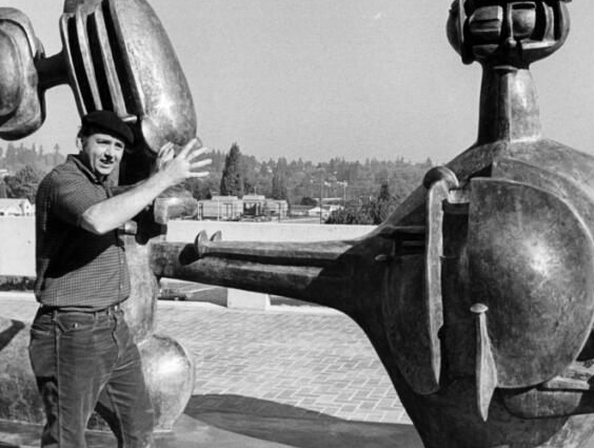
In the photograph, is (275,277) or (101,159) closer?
(101,159)

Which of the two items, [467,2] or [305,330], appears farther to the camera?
[305,330]

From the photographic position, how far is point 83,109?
5568mm

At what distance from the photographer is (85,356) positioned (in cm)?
402

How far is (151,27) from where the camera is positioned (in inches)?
219

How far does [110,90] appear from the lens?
549cm

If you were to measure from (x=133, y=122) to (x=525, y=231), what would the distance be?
2.30 metres

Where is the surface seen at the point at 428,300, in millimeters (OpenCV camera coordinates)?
(610, 358, 4460)

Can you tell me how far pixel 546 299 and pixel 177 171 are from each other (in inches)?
69.7

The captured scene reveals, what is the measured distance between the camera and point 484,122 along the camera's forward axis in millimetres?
5002

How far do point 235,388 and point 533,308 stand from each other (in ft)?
14.1

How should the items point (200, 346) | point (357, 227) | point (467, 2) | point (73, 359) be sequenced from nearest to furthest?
1. point (73, 359)
2. point (467, 2)
3. point (200, 346)
4. point (357, 227)

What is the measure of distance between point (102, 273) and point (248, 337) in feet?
22.6

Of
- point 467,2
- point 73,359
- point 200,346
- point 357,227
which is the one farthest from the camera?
point 357,227

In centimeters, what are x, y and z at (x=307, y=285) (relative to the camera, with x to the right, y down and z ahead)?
(5, 33, 523)

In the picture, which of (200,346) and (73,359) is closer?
(73,359)

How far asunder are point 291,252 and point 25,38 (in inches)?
84.0

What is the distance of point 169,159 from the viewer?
4.71m

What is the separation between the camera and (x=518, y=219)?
4.44m

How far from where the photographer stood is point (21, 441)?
17.4ft

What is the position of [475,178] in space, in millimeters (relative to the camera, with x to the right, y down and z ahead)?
(843, -213, 4551)

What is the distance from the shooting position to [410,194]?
202 inches

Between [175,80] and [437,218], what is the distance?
1919 mm
